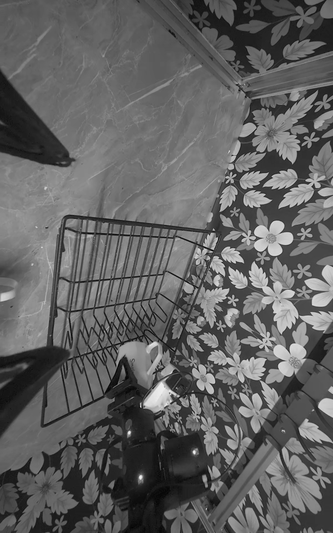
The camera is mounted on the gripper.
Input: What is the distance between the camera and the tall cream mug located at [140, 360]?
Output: The tall cream mug located at [140, 360] sits about 0.439 m away.
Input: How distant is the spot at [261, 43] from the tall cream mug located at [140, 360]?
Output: Straight line: 0.737 m.
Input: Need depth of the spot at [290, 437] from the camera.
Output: About 0.405 m from the camera.
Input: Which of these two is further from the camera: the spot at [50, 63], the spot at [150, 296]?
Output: The spot at [150, 296] is more distant.
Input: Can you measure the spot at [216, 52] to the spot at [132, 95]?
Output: I'd say 0.266 m.
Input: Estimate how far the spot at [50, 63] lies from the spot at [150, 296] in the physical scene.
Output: Somewhere around 0.518 m.
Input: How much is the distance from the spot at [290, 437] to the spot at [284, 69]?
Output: Close to 0.825 m.
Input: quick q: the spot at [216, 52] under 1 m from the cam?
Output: yep
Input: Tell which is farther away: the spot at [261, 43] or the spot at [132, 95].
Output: I think the spot at [261, 43].
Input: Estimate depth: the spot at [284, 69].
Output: 0.426 m or so.
